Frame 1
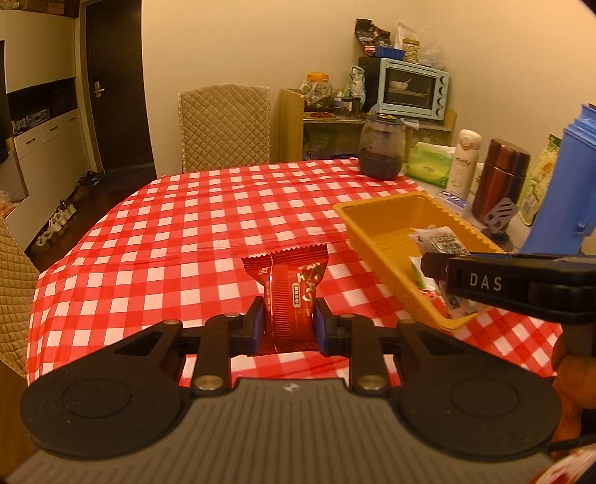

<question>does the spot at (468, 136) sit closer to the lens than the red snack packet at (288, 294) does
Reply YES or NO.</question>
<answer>NO</answer>
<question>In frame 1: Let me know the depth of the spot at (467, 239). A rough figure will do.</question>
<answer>approx. 402 millimeters</answer>
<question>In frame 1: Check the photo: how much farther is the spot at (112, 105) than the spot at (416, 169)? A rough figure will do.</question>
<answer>approx. 1606 millimeters</answer>
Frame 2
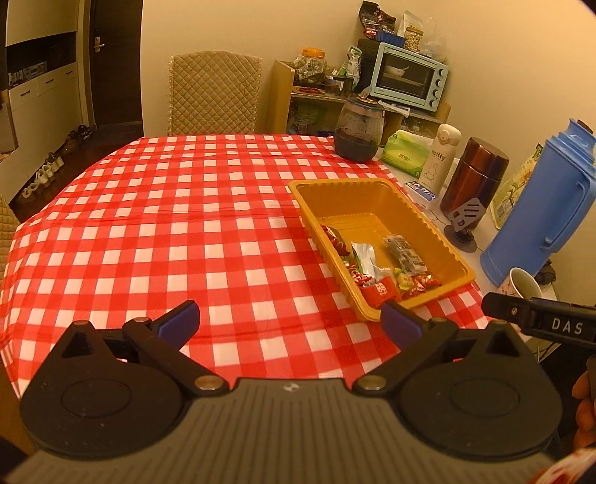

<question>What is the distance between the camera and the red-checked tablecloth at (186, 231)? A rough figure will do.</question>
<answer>approx. 421 millimeters</answer>
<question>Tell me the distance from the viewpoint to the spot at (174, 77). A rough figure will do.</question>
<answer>approx. 1015 millimeters</answer>
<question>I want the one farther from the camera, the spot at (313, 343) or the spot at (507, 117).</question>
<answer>the spot at (507, 117)</answer>
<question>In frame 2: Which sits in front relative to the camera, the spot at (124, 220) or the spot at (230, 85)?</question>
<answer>the spot at (124, 220)</answer>
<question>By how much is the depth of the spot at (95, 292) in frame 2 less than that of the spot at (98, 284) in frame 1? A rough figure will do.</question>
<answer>49 millimeters</answer>
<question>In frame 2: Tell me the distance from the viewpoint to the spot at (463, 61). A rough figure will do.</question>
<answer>approx. 1010 millimeters</answer>
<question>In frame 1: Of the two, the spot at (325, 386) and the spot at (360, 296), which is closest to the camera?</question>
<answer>the spot at (325, 386)</answer>
